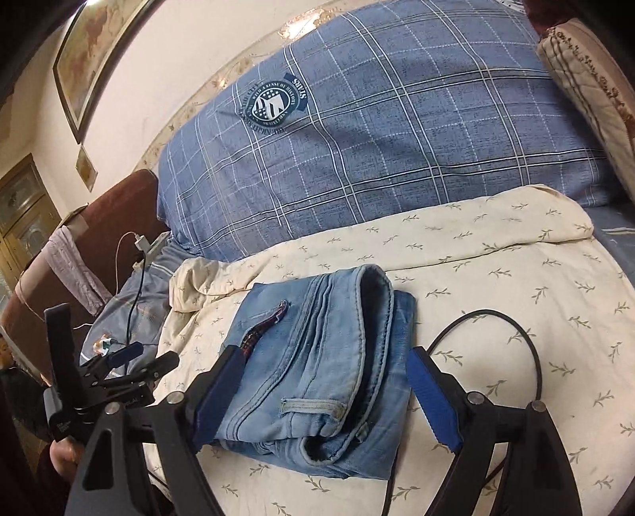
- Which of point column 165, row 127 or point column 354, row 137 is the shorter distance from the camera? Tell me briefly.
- Going with point column 354, row 137.
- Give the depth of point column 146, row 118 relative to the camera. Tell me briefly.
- Roughly 701 millimeters.
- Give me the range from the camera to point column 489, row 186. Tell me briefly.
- Approximately 294 millimeters.
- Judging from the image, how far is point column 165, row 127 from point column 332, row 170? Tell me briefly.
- 881 millimeters or so.
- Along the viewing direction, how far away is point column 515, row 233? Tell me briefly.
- Approximately 217 millimeters.
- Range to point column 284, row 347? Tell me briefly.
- Maybe 217 millimeters.
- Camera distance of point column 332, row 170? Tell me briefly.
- Close to 398 millimeters.
